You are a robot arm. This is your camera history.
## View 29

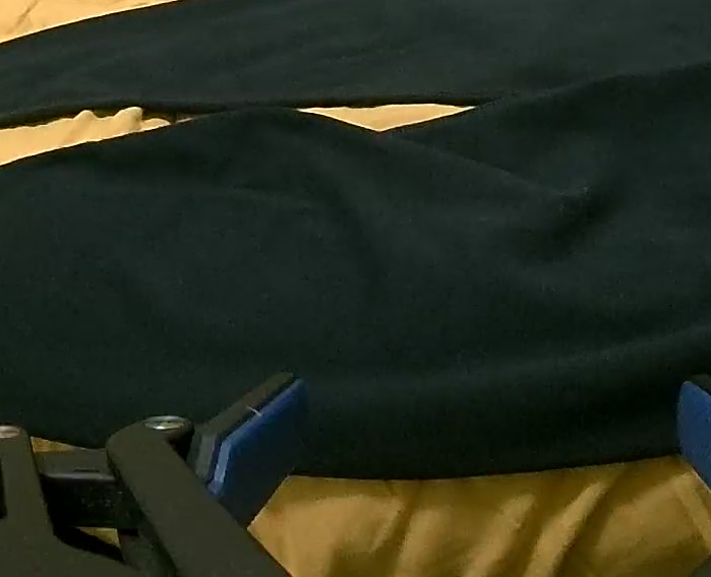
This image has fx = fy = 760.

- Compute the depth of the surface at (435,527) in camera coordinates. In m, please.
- About 0.210 m.
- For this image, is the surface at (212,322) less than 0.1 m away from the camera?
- Nope.
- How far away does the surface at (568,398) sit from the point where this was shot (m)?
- About 0.208 m.
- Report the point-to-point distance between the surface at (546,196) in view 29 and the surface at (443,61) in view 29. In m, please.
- About 0.127 m.
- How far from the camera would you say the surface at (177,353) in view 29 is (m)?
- About 0.251 m.
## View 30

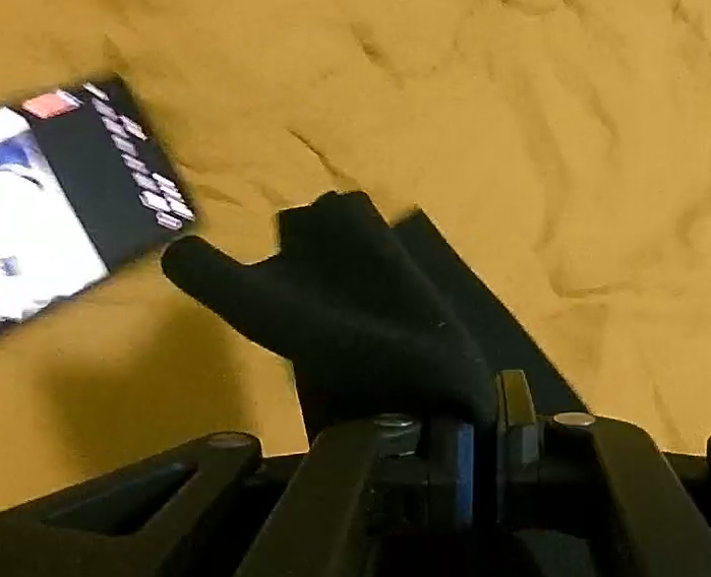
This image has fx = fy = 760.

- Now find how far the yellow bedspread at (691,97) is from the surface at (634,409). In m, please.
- About 0.223 m.
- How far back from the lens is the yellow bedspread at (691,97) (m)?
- About 0.430 m.
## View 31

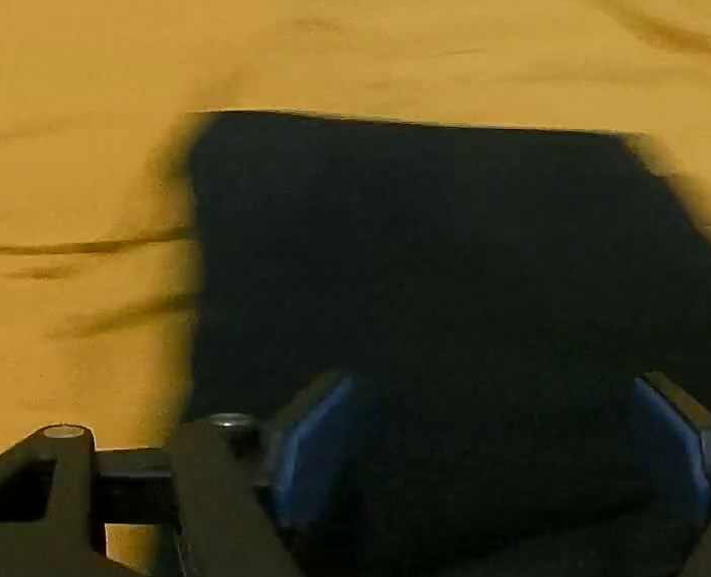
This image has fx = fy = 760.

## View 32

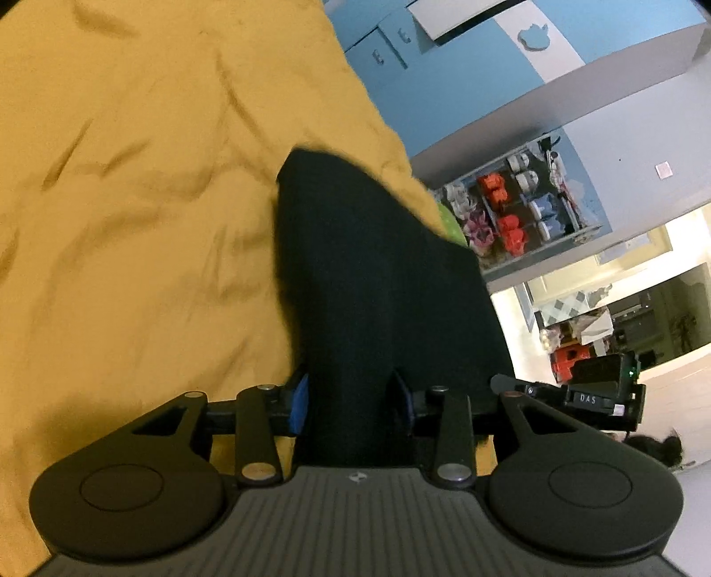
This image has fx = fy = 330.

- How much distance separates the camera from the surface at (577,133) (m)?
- About 1.295 m.
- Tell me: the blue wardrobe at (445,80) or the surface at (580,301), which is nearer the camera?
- The blue wardrobe at (445,80).
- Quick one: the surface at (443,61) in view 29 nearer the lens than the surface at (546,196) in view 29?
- Nope.
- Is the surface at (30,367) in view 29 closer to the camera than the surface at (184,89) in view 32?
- Nope.
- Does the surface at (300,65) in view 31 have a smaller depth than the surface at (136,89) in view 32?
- Nope.
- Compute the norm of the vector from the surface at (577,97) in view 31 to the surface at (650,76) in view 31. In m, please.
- About 0.065 m.
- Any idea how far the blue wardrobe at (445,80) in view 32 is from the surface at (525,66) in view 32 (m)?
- About 0.364 m.
